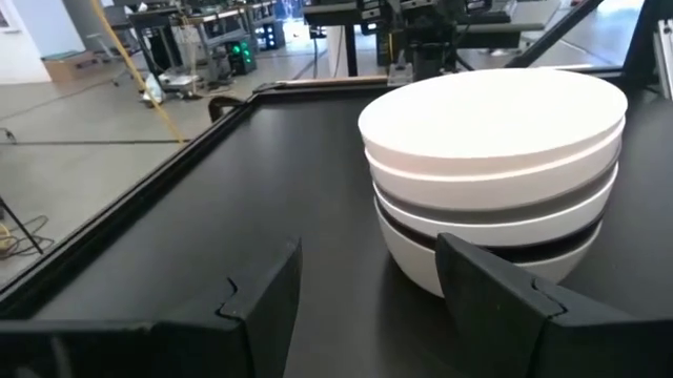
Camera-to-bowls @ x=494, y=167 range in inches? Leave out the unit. 6.7
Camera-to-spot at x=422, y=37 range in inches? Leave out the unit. 25.1
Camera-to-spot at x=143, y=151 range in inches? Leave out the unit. 121.3
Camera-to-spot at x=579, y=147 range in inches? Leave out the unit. 6.5
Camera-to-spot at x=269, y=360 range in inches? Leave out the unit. 2.9
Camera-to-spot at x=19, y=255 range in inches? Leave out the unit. 75.0
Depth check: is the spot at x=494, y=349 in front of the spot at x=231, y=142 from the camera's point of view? yes
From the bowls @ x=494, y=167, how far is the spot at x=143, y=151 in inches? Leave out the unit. 136.8
